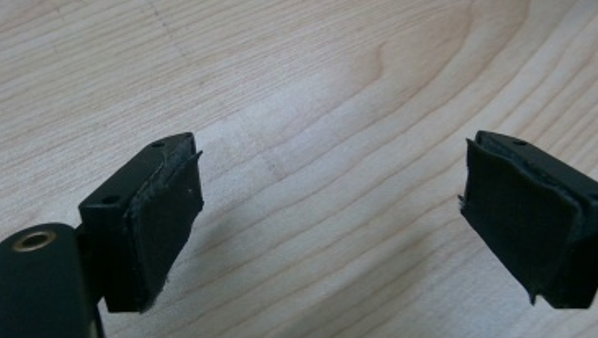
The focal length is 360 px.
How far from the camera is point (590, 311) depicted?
10.6 cm

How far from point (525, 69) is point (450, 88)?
0.120 feet

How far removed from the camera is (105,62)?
13.5cm

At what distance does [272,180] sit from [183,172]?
1.39 inches

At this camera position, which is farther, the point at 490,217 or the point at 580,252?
the point at 490,217

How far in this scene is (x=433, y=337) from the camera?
101mm

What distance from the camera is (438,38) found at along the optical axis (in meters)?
0.148

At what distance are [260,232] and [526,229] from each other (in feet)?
0.235

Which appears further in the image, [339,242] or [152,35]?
[152,35]

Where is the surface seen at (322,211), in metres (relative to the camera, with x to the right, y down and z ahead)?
(0.008, 0.014, 0.115)

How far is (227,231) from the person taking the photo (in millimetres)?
111

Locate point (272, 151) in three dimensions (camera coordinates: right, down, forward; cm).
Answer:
(-0.9, -0.6, 12.3)

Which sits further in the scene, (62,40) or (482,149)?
(62,40)

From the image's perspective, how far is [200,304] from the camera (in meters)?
0.102

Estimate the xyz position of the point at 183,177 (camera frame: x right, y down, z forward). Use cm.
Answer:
(-2.9, 0.2, 9.0)

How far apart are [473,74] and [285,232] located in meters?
0.100

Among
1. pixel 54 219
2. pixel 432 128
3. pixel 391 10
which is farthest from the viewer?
pixel 391 10

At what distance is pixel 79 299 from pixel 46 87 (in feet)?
0.353

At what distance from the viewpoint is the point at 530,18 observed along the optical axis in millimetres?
156

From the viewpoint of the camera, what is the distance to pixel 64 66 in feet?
0.438

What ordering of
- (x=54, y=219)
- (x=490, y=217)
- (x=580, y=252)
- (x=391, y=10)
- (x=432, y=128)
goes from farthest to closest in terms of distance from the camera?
(x=391, y=10)
(x=432, y=128)
(x=54, y=219)
(x=490, y=217)
(x=580, y=252)

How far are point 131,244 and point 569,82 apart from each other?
169 mm

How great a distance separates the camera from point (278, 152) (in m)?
0.123
